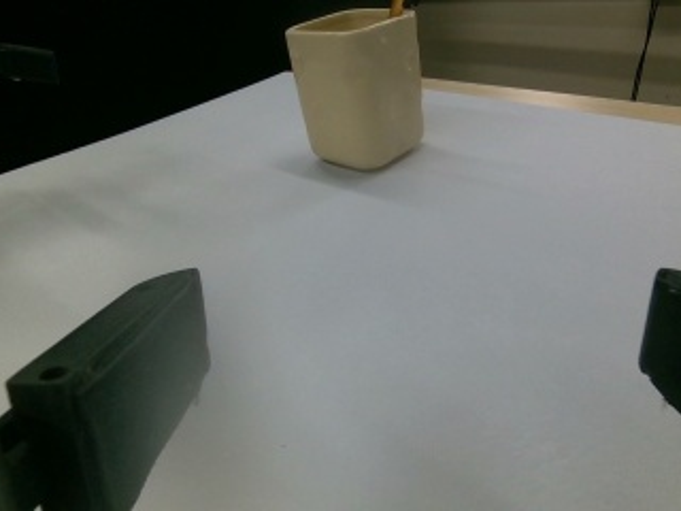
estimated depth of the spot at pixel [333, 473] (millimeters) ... 178
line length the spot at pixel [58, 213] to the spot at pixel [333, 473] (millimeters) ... 365
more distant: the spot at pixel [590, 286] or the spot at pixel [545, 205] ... spot at pixel [545, 205]
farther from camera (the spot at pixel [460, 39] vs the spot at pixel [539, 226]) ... spot at pixel [460, 39]
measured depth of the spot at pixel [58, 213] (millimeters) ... 424
